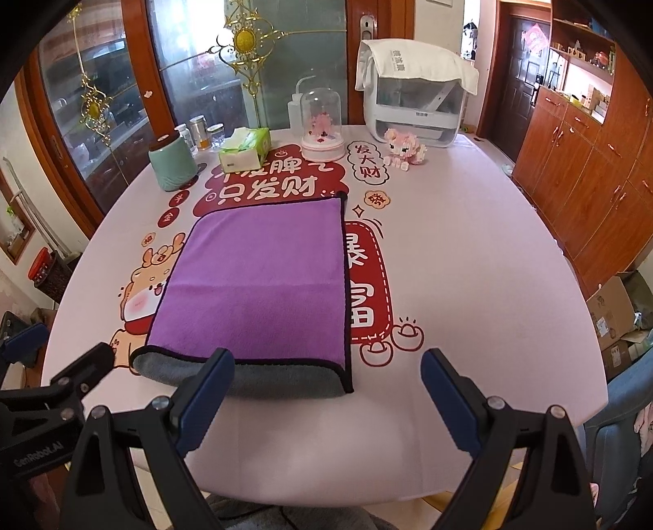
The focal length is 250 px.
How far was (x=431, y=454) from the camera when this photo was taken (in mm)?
208

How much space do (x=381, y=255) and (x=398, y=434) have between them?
0.813 ft

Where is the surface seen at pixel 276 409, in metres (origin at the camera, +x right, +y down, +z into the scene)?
(-0.057, 0.145, 0.248)

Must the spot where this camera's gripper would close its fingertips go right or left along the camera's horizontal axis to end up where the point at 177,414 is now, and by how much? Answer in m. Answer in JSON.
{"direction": "left", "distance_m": 0.053}

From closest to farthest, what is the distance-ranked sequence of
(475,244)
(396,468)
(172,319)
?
(396,468) < (172,319) < (475,244)

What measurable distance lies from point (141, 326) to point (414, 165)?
2.110 ft

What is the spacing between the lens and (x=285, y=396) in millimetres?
256

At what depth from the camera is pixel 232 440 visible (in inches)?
8.85

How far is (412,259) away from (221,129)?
66.9 centimetres

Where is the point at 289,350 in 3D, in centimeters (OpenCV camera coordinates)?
(-4.4, 8.3, 28.5)

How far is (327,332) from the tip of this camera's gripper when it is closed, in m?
0.170

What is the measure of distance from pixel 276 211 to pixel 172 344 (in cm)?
28.1

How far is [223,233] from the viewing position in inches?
15.86

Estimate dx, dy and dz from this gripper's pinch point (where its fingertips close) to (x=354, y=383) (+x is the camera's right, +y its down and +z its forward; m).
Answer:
(0.030, 0.079, 0.134)

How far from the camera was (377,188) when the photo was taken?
0.467 m

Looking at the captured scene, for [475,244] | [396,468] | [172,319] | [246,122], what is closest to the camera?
[396,468]

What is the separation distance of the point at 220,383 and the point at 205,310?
25.1 cm

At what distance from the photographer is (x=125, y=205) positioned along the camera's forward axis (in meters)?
0.518

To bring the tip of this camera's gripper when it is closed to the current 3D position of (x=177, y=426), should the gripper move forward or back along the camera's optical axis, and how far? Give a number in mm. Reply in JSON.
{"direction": "back", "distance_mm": 67}

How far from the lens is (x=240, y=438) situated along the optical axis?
0.227 meters

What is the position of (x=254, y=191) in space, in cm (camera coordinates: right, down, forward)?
(-15.2, -18.4, 47.9)

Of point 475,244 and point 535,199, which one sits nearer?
point 475,244

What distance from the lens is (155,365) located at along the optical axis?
0.252 metres

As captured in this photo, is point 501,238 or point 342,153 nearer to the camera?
point 501,238

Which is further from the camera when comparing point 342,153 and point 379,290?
point 342,153

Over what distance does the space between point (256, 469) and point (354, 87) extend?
0.906m

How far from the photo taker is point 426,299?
1.055ft
